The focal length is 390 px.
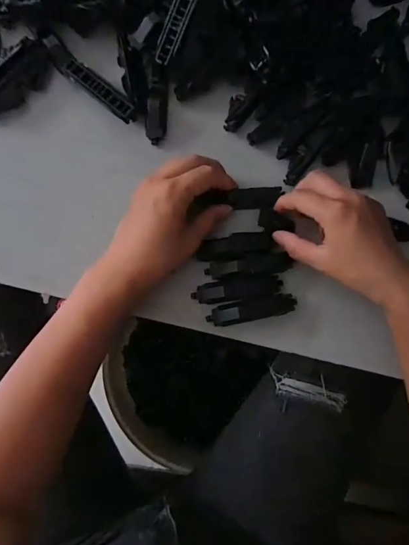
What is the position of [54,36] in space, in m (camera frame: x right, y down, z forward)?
(-0.134, -0.215, 0.370)

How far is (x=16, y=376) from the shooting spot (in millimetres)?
305

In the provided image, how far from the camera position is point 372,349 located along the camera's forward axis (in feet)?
1.153

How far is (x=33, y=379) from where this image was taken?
11.80 inches

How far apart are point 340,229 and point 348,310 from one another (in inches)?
3.43

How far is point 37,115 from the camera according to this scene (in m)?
0.381

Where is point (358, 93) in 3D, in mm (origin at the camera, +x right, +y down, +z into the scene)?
(156, -180, 373)

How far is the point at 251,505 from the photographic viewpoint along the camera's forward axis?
431mm

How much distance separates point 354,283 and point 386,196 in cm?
12.0

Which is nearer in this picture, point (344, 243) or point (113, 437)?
point (344, 243)

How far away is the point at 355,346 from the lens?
0.356m

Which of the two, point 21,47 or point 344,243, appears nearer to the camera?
point 344,243

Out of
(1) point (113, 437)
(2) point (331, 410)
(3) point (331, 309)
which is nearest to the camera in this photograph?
(3) point (331, 309)

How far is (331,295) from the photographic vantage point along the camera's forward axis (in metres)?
0.346

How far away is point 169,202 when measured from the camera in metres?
0.309

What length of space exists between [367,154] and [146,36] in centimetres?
23.3

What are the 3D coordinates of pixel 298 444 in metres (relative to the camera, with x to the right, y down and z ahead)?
(0.112, 0.202, 0.446)

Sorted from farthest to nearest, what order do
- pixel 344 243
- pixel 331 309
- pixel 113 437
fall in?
pixel 113 437
pixel 331 309
pixel 344 243

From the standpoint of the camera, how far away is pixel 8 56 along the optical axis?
14.61 inches

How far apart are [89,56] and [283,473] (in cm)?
47.8

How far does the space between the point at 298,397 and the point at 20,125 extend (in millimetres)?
414

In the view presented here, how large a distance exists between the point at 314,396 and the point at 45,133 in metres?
0.403

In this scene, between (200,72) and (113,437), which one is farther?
(113,437)
